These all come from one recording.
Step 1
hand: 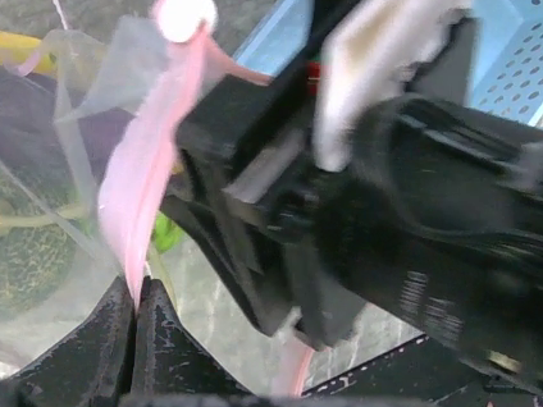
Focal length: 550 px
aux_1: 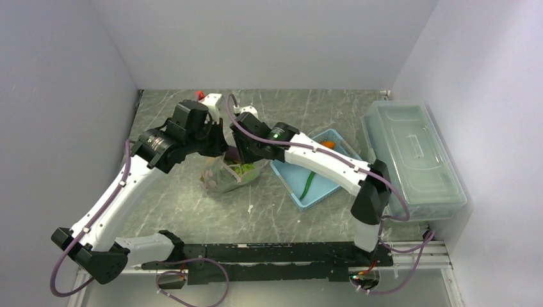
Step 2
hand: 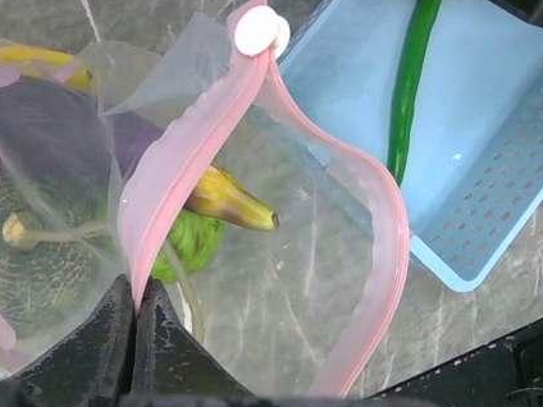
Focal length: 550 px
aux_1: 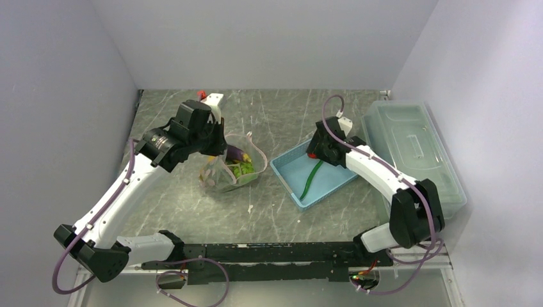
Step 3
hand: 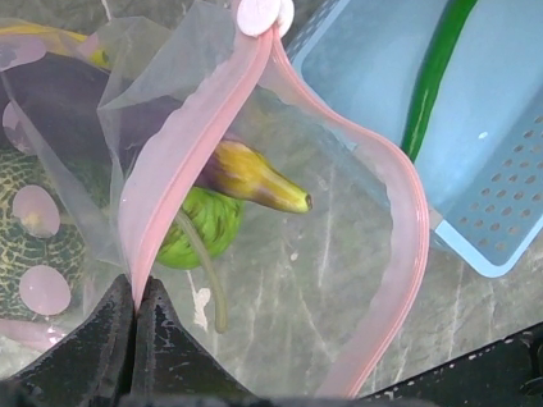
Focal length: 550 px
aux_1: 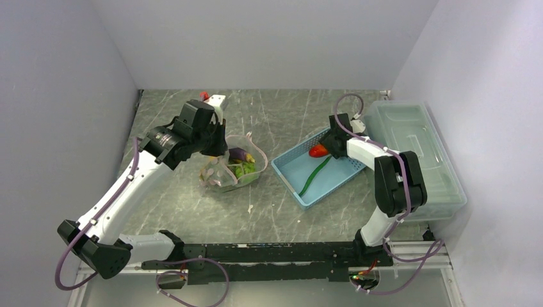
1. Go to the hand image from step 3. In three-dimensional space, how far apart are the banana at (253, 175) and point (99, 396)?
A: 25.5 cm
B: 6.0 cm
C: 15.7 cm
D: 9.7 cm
C
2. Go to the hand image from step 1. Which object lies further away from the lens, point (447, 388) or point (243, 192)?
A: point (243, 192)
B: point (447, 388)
B
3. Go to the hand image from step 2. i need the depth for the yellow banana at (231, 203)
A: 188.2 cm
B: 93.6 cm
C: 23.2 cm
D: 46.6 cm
C
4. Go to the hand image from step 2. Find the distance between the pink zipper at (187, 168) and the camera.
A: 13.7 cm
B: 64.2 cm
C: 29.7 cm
A
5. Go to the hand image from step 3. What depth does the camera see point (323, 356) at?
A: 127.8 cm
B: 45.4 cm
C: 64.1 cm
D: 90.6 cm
B
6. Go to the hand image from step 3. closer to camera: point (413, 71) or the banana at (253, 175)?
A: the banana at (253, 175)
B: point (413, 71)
A
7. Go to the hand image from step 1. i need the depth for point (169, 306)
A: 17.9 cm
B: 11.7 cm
B
